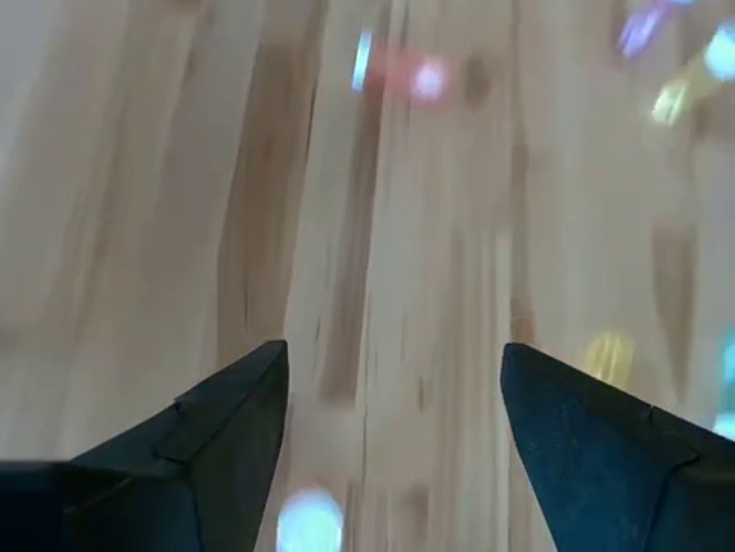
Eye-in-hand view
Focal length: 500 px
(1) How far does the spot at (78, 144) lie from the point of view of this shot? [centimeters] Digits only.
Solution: 29.6
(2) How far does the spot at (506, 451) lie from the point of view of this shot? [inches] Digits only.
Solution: 11.0
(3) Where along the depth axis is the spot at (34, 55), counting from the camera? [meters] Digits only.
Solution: 0.309
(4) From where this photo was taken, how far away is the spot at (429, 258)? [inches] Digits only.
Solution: 12.0
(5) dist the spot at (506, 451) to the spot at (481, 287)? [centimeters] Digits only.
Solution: 9.6
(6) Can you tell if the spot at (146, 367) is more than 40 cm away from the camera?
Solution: no
